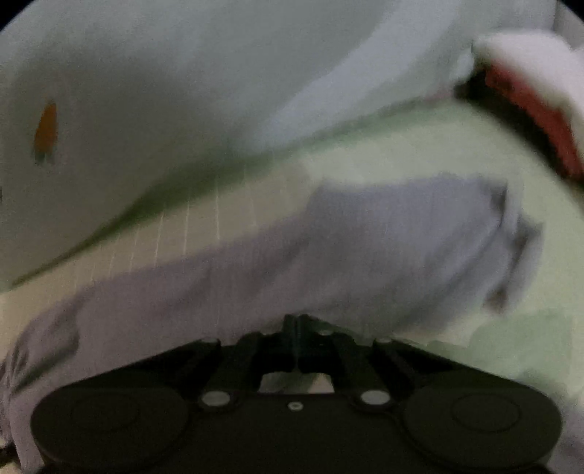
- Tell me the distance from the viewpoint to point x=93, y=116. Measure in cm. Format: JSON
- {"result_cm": 16}
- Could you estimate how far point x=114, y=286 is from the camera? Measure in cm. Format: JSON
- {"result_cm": 26}
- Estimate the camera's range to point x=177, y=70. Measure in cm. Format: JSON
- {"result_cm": 17}
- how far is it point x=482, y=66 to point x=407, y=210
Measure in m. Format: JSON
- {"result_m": 0.29}
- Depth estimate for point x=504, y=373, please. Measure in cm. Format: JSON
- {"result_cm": 13}
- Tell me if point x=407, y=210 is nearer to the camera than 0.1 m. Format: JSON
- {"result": false}
